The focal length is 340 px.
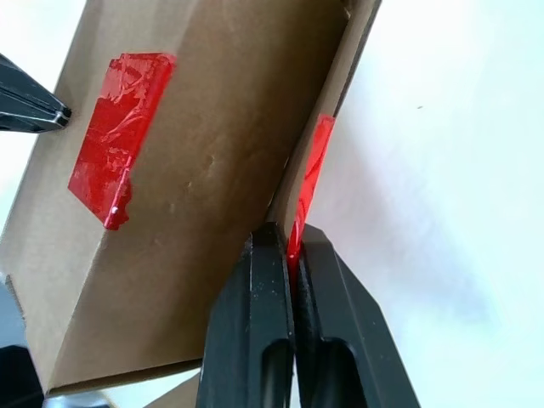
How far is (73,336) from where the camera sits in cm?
8.3

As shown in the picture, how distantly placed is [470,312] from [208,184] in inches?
3.84

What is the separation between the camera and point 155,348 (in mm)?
97

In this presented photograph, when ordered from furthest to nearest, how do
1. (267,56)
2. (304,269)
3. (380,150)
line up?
1. (380,150)
2. (267,56)
3. (304,269)

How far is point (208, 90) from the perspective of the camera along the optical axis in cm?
8.7

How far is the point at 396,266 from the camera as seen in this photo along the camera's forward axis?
129 mm

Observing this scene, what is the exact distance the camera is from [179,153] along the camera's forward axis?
87 mm

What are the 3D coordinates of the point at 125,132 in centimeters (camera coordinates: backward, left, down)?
(-8.5, 3.6, -1.8)

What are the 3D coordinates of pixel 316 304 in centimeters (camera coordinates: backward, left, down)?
(-6.1, -0.9, 1.8)

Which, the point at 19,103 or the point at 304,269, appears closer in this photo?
the point at 304,269

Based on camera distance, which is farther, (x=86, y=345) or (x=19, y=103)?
(x=19, y=103)

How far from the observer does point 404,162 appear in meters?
0.135

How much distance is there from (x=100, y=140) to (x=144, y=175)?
0.023m

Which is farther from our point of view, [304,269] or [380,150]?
[380,150]

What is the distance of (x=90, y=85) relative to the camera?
4.58 inches

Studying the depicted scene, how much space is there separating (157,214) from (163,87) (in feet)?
0.105

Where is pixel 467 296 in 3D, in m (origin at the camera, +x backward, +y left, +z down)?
(-0.114, -0.069, 0.032)

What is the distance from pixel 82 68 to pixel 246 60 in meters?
0.076

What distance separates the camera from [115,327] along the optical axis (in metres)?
0.090

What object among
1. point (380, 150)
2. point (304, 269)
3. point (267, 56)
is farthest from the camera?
point (380, 150)

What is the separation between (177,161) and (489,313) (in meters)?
0.110

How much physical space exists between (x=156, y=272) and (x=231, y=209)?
28 millimetres

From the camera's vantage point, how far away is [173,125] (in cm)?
8.4
